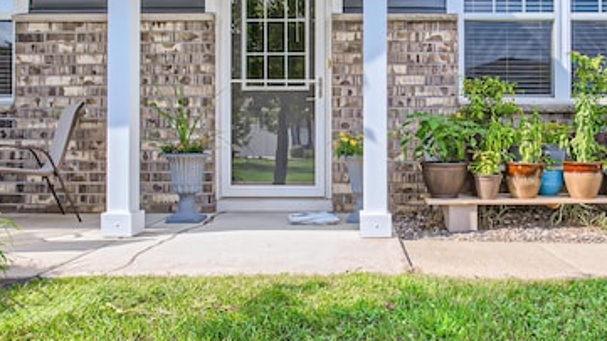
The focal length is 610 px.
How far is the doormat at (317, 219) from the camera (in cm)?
459.4
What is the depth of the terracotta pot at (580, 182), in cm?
434.4
